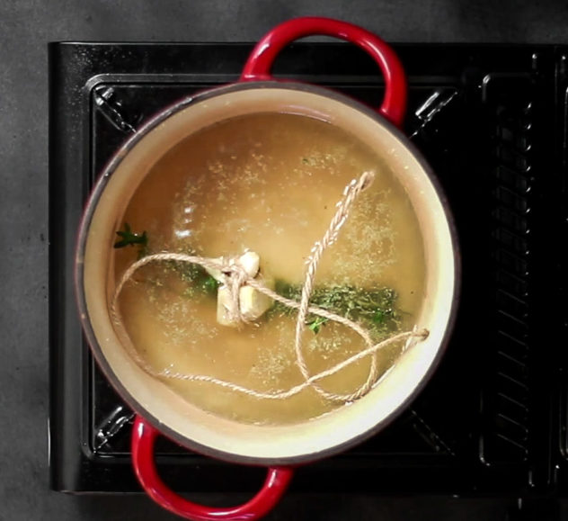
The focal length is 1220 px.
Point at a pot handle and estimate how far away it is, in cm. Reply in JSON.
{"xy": [342, 32], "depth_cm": 76.1}
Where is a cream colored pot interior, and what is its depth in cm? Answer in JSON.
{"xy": [316, 427], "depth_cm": 79.4}
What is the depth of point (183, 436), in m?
0.753
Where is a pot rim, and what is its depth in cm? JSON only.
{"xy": [87, 226], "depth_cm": 73.1}
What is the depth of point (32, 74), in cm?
102.6
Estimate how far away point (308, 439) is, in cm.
78.0
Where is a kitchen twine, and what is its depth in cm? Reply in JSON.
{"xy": [235, 312], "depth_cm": 79.1}
